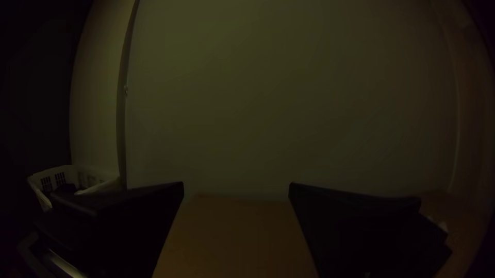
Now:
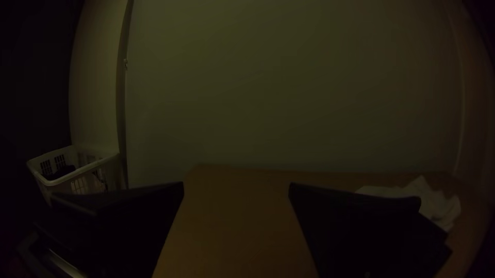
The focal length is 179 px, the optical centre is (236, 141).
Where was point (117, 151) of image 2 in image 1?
[118, 175]
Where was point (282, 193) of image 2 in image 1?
[275, 224]
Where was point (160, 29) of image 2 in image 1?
[159, 57]
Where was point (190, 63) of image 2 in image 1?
[188, 94]
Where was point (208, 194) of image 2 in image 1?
[206, 225]
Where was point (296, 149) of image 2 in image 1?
[290, 179]
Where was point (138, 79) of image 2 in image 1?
[139, 106]
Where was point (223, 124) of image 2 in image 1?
[220, 156]
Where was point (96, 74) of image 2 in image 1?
[97, 97]
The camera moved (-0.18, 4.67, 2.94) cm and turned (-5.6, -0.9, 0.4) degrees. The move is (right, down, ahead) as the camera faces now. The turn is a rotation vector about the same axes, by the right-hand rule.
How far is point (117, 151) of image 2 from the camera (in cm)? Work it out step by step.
Match in image 1: (118, 175)
Lens distortion: too large to triangulate
Depth ≈ 68.5 cm
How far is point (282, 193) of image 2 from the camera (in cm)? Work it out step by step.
Match in image 1: (275, 224)
Lens distortion: too large to triangulate
Depth ≈ 39.4 cm
